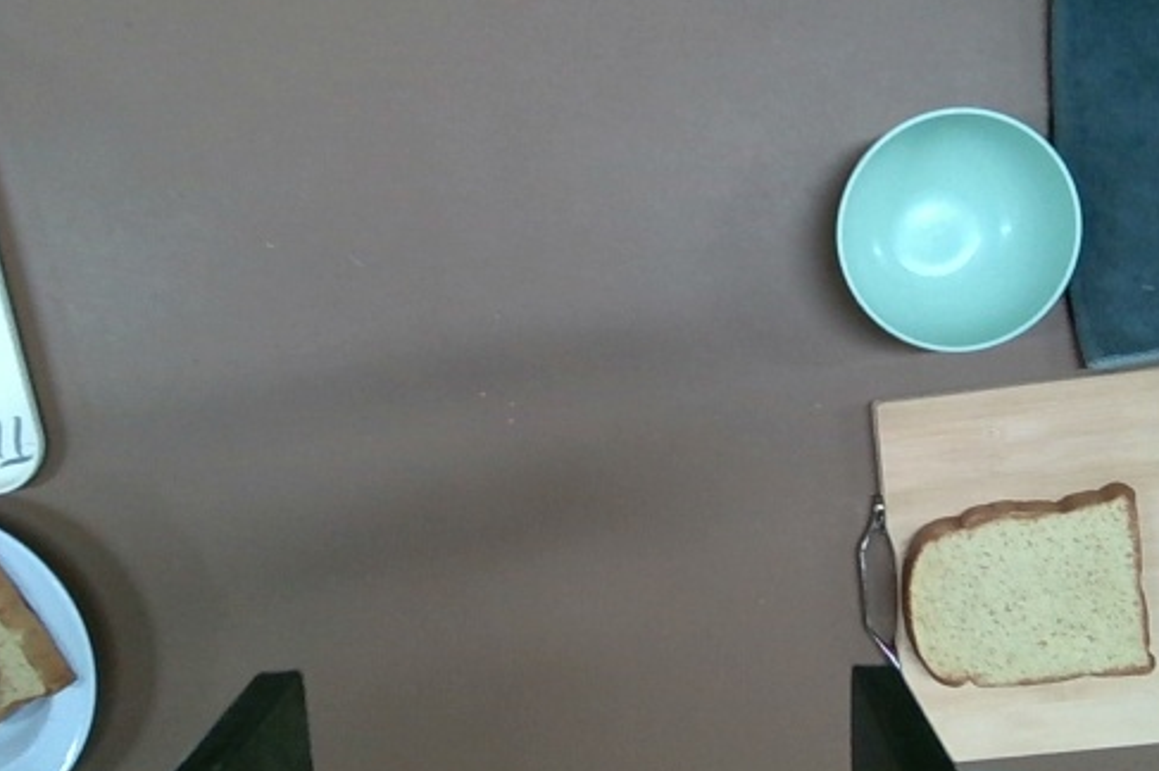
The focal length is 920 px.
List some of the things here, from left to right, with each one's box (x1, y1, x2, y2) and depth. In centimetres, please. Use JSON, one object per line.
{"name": "mint green bowl", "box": [835, 107, 1080, 352], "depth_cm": 54.6}
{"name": "bread slice", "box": [904, 483, 1154, 688], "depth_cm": 55.3}

